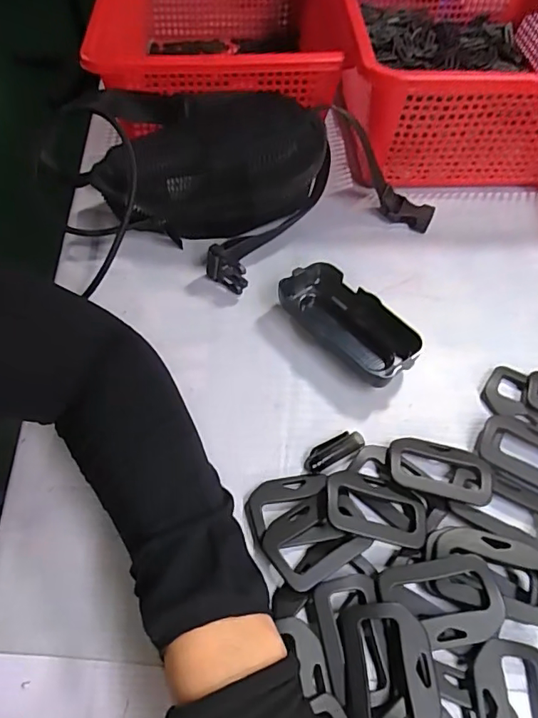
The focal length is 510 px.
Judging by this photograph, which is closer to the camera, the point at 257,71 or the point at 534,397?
the point at 534,397

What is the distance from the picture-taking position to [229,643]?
0.664ft

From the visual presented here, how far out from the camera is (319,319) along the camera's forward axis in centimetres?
40.2

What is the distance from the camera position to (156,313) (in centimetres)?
39.5

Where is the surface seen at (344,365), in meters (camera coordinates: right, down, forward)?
(0.053, 0.005, 0.375)

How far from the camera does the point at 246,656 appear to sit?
0.657 ft

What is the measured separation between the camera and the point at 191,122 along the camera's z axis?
0.426 meters

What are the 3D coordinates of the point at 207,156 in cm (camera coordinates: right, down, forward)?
(-5.1, -16.0, 40.6)

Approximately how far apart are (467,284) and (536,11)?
55.5cm

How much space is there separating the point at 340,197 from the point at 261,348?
0.196m

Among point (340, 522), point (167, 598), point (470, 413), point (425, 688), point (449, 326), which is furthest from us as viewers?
point (449, 326)

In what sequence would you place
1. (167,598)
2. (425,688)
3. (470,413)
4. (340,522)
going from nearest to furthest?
(167,598) < (425,688) < (340,522) < (470,413)

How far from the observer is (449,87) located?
1.341 feet

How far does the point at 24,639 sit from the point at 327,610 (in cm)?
16.3

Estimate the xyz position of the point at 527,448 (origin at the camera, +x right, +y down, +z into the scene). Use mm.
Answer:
(165, 59, 341)

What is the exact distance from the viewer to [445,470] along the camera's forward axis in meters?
0.330

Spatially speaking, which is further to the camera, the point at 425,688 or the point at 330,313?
the point at 330,313

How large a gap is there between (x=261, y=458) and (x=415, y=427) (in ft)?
0.348

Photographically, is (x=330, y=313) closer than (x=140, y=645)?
No

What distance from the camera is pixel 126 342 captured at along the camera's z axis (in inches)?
11.71

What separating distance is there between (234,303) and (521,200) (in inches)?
11.89

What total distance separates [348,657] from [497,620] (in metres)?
0.079

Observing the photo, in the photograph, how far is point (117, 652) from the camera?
253 millimetres
